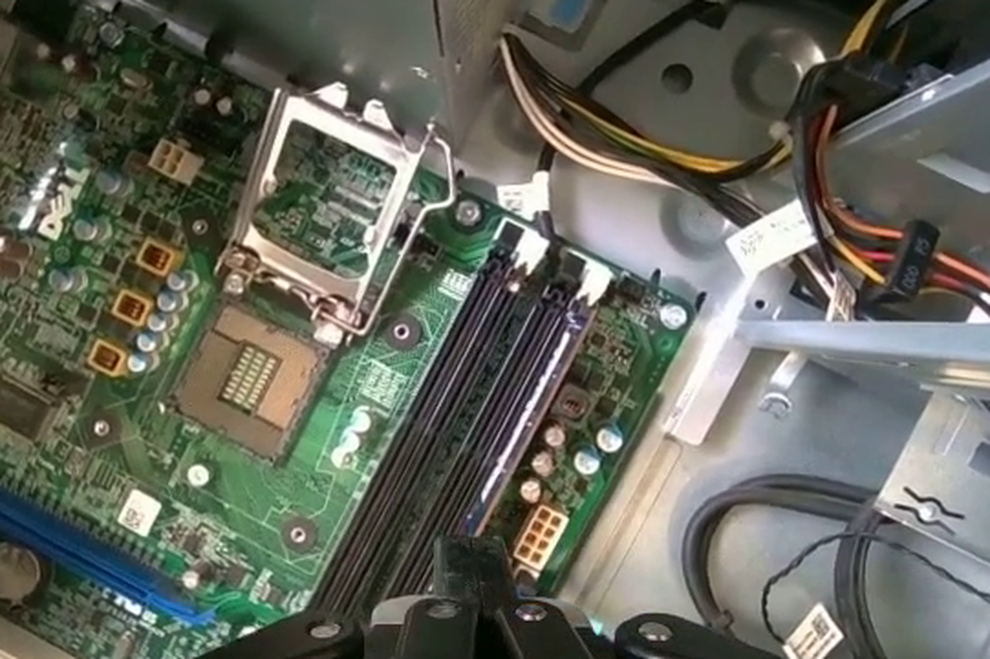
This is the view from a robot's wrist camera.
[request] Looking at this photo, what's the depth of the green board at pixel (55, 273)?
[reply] 23.0 centimeters
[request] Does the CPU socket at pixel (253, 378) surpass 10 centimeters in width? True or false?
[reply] false
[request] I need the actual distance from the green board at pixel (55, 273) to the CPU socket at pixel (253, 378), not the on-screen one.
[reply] 7.1 centimeters
